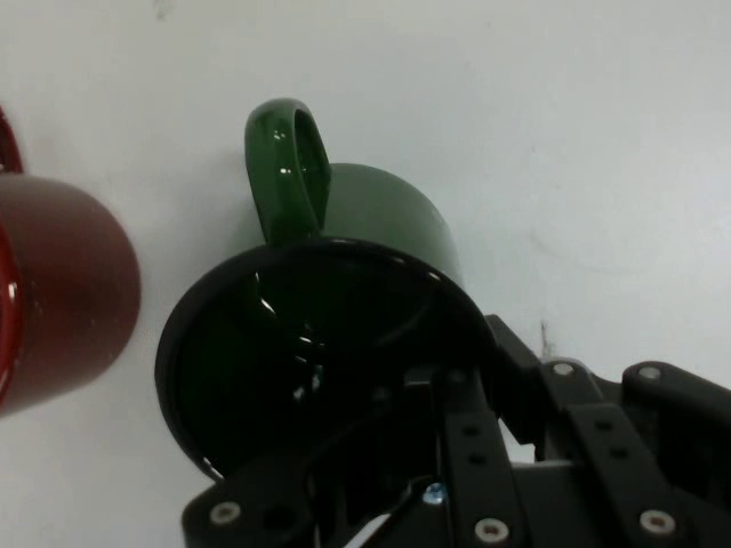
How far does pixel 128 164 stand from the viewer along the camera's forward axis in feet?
0.882

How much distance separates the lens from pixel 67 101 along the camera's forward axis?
0.885 ft

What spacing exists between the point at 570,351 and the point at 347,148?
113 mm

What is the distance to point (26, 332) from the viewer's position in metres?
0.191

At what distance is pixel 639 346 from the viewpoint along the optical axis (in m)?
0.258

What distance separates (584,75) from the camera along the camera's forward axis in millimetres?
255

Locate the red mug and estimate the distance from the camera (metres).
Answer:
(62,284), 0.213 metres

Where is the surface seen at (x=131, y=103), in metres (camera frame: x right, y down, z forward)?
(-0.090, -0.065, 0.267)

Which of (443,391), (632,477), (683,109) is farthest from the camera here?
(683,109)

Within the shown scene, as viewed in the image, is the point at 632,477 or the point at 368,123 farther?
the point at 368,123

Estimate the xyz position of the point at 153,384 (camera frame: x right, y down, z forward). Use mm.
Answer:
(-84, 44, 274)

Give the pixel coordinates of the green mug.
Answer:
(382,216)

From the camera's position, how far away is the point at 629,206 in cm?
25.5

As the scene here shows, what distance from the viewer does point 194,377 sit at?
0.188 meters

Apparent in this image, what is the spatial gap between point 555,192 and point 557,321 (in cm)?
4.8

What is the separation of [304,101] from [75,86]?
3.51 inches

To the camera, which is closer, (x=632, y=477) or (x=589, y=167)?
(x=632, y=477)

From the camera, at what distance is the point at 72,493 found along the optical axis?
11.04 inches

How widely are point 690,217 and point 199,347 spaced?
7.11 inches
